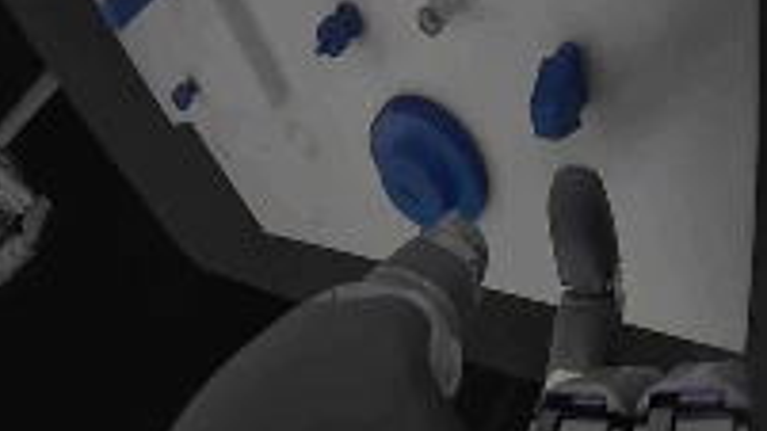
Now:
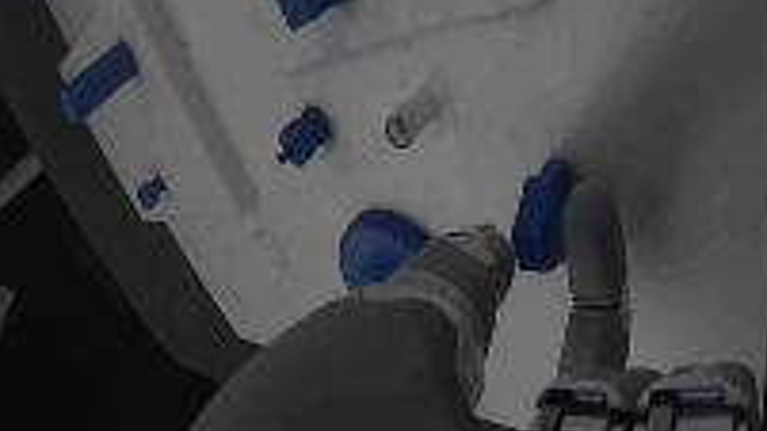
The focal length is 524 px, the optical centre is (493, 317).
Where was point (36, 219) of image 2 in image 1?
[51, 141]
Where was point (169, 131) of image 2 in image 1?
[205, 35]
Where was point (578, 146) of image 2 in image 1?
[586, 31]
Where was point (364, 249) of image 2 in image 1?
[393, 132]
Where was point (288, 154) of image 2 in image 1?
[324, 46]
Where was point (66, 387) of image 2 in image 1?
[87, 303]
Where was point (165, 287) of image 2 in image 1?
[191, 191]
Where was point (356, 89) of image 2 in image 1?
out of view
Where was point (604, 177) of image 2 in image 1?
[611, 60]
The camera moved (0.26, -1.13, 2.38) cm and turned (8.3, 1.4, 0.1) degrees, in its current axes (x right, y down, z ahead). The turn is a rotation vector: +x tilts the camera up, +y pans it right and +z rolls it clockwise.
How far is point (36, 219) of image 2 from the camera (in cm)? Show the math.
Same point in image 1: (51, 141)
Lens distortion: too large to triangulate
Depth ≈ 109.4 cm
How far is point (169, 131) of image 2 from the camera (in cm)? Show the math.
Same point in image 1: (205, 35)
Lens distortion: too large to triangulate
Depth ≈ 23.4 cm
